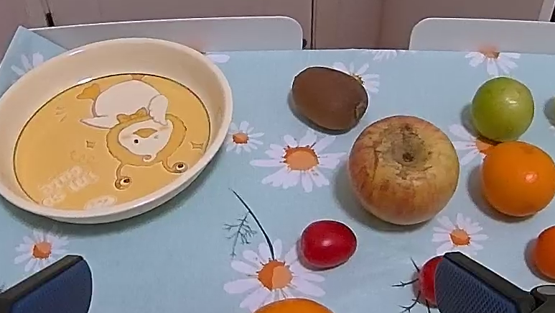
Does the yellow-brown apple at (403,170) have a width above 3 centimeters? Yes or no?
yes
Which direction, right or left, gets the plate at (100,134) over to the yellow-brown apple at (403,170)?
right
